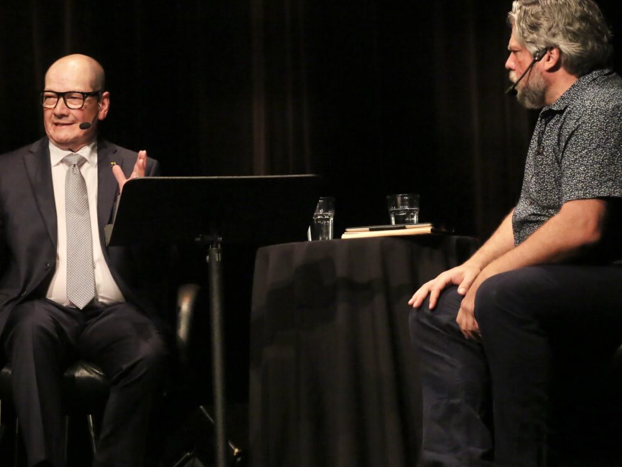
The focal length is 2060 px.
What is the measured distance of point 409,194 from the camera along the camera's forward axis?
24.4 feet

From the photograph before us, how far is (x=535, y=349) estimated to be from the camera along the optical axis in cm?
477

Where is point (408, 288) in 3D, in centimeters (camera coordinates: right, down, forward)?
(28, 16, 599)

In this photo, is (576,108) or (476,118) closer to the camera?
(576,108)

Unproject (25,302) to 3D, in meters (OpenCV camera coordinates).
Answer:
(-0.88, 0.21, 6.37)

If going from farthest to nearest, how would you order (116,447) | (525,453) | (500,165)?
(500,165) → (116,447) → (525,453)

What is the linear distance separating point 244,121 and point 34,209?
73.8 inches

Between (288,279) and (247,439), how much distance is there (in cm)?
167

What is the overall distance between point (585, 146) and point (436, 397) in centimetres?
82

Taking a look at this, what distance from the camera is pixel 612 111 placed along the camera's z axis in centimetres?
494

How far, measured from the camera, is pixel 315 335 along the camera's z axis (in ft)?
20.0

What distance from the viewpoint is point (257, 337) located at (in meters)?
6.25

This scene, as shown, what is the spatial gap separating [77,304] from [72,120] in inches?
31.0

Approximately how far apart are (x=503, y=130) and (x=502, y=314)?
3.51 meters

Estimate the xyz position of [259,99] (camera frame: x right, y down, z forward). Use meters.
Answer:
(-0.21, -0.54, 8.38)

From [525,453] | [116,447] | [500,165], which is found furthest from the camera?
[500,165]

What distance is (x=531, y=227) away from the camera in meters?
5.35

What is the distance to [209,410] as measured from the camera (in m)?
7.70

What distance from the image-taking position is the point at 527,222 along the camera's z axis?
17.6 ft

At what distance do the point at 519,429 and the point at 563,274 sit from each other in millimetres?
378

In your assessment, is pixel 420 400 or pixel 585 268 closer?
pixel 585 268

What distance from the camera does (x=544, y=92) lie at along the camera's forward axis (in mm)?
5454
